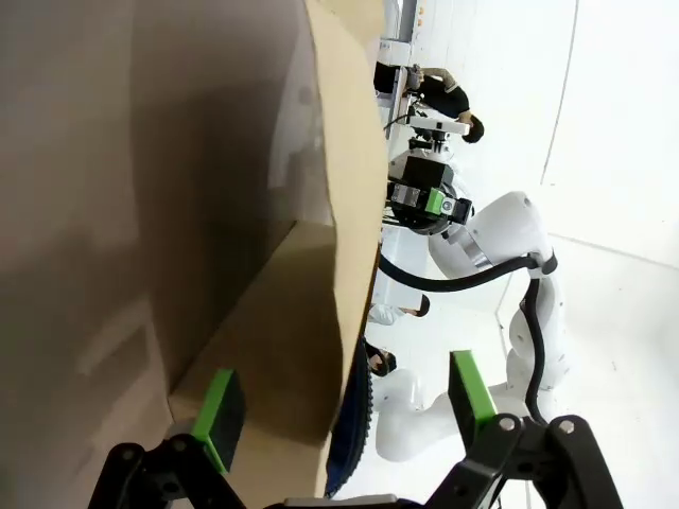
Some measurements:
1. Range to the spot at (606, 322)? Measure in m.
It's 4.27 m away.
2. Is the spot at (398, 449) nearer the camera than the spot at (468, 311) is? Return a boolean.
True
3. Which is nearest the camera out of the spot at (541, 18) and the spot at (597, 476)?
The nearer one is the spot at (597, 476).
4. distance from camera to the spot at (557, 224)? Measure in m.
Roughly 3.90 m.
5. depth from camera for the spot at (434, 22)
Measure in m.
Estimated at 3.19 m.
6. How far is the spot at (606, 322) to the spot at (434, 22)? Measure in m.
Approximately 4.29 m.
